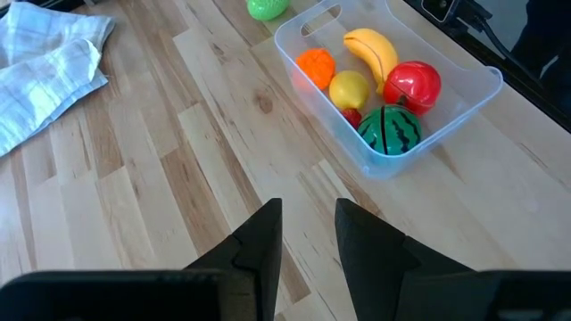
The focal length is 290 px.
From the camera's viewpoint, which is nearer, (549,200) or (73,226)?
(549,200)

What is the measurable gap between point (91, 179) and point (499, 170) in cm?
47.8

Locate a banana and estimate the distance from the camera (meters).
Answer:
[374,52], 0.330 meters

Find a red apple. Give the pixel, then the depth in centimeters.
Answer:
(412,85), 29.7 centimeters

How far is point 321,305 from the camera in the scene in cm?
27.2

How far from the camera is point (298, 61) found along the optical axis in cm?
34.5

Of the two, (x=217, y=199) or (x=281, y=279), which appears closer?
(x=281, y=279)

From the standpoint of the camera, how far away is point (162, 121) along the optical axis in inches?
15.28

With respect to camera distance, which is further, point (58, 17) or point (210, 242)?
point (58, 17)

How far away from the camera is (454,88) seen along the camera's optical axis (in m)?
0.34

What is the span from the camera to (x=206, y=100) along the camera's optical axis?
39.1cm

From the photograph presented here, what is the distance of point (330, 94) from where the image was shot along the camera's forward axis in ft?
1.11

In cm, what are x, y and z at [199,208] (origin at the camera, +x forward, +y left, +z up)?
(32.9, 10.1, -5.1)

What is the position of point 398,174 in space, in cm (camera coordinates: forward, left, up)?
(31.1, -11.9, -1.2)

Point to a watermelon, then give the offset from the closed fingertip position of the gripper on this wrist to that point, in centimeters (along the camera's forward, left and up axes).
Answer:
[390,130], offset (16.8, -8.8, 5.1)

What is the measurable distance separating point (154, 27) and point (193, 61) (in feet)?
0.38

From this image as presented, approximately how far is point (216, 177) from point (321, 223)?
134 millimetres

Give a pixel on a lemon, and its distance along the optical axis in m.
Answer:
[348, 89], 0.323 m

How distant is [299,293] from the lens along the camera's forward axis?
0.28 metres

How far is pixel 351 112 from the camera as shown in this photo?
1.064ft

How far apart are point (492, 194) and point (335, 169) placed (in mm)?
158
